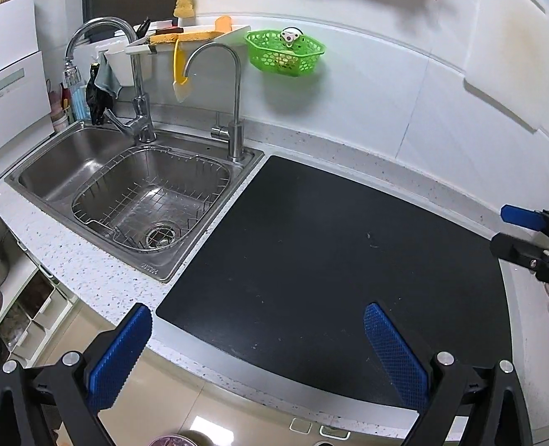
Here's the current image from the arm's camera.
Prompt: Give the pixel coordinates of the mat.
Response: <339, 263>

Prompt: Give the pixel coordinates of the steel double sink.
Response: <132, 197>

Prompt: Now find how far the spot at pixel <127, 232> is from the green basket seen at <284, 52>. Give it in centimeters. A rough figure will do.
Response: around 55 centimeters

